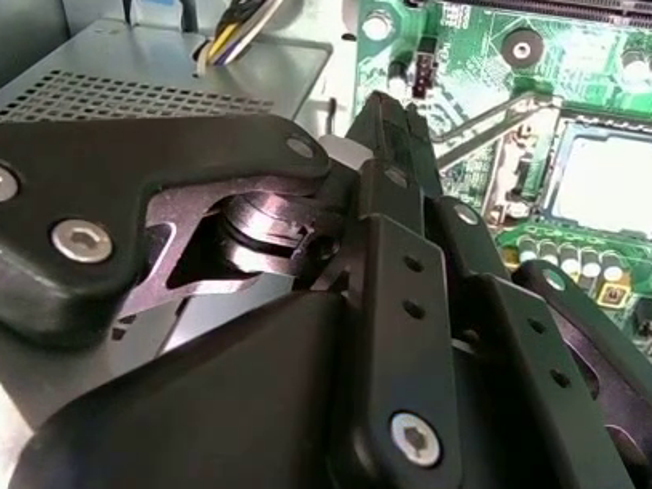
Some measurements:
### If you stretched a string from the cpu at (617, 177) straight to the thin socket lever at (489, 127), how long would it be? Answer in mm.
Roughly 43 mm.

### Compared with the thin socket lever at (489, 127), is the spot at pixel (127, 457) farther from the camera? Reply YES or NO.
NO

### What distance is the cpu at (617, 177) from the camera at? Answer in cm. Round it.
Close to 20 cm.

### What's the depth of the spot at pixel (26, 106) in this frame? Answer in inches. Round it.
Somewhere near 7 in.

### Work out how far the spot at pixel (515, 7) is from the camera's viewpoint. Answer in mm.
Roughly 174 mm from the viewpoint.

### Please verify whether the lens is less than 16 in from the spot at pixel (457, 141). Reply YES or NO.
YES

